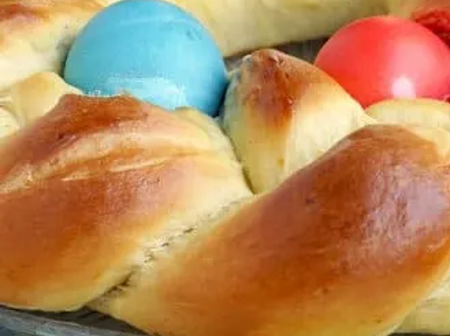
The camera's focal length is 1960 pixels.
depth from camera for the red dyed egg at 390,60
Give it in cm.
Around 66 centimetres.
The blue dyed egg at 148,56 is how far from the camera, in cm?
66 centimetres or so.
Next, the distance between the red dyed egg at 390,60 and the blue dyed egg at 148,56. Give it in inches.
About 3 inches apart.
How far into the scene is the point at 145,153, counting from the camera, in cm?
I'd estimate 62 centimetres.
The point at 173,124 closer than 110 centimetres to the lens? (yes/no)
yes
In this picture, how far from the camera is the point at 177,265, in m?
Roughly 0.61 metres from the viewpoint.
